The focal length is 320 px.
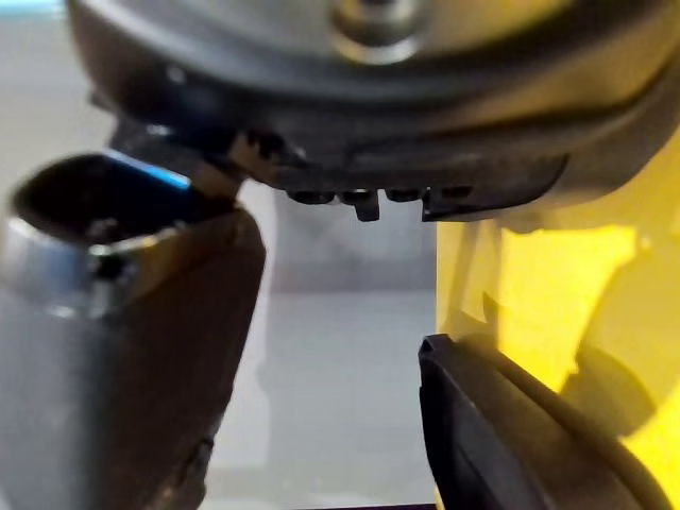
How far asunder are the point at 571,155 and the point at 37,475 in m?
0.119

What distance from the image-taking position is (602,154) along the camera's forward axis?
75 mm

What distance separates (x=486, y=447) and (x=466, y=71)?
0.468 ft

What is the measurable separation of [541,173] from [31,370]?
10.7 centimetres

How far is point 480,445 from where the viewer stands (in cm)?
14.1

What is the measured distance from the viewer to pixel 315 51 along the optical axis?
0.159 ft

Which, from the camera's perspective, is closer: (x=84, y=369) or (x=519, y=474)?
(x=84, y=369)

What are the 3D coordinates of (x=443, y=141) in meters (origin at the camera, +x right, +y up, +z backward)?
(0.018, 0.023, -0.061)

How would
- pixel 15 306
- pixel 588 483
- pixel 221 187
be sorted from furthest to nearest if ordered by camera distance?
1. pixel 588 483
2. pixel 221 187
3. pixel 15 306

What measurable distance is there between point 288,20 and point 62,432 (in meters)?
0.070

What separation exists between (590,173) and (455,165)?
1.54 inches

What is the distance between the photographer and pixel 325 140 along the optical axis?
0.061 m

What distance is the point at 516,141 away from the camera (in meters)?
0.062

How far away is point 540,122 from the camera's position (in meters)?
0.058

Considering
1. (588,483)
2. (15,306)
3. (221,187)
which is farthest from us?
(588,483)

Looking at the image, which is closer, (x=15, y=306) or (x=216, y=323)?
(x=15, y=306)

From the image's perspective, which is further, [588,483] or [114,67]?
[588,483]

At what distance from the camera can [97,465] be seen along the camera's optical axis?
5.0 centimetres

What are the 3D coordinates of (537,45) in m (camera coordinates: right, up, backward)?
(0.027, 0.031, -0.046)

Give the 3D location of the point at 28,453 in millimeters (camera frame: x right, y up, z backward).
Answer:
(-52, -31, -51)

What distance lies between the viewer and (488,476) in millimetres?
135

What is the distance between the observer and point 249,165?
66 mm
